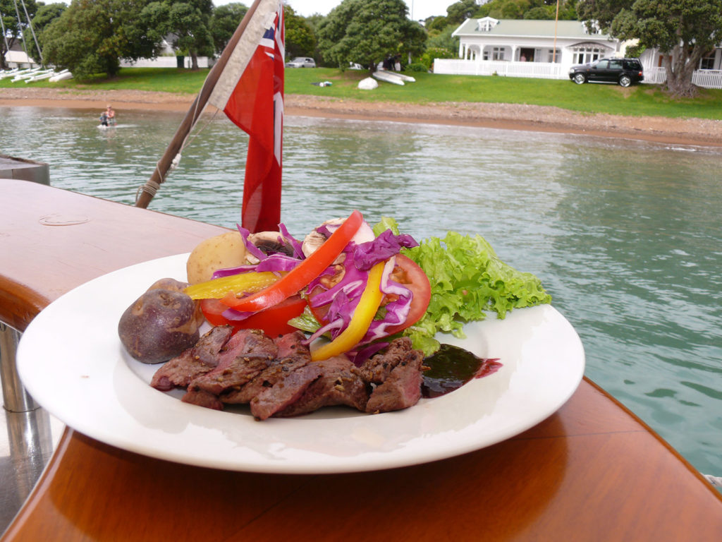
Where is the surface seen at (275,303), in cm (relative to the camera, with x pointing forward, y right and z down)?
(160, -24, 9)

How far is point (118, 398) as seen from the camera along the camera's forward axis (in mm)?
1093

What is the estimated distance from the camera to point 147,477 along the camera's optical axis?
102 centimetres

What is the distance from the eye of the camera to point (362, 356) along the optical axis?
1.56 m

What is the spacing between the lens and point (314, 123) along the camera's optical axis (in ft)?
103

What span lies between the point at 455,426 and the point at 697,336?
723 cm

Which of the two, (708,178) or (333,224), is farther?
(708,178)

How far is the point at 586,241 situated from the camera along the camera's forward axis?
11094mm

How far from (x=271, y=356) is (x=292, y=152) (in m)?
21.1

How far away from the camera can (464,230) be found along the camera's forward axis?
1171 centimetres

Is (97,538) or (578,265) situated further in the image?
(578,265)

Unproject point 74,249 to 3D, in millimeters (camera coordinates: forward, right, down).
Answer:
(2289, -1129, -85)

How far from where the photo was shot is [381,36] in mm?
43438

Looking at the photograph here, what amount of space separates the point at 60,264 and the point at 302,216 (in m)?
10.5

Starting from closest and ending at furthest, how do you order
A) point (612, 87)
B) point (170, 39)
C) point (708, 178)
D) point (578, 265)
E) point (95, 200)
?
point (95, 200) → point (578, 265) → point (708, 178) → point (612, 87) → point (170, 39)

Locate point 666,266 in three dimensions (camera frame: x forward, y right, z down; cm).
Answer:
(979, 515, -8)

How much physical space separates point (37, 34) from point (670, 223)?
221ft

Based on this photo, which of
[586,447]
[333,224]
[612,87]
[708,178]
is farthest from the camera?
[612,87]

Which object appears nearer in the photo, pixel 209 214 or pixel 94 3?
pixel 209 214

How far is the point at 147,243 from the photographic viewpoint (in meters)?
2.46

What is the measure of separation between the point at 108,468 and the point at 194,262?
0.94 metres

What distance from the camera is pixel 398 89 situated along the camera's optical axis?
40.5 m

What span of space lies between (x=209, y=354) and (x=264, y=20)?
7.69 feet
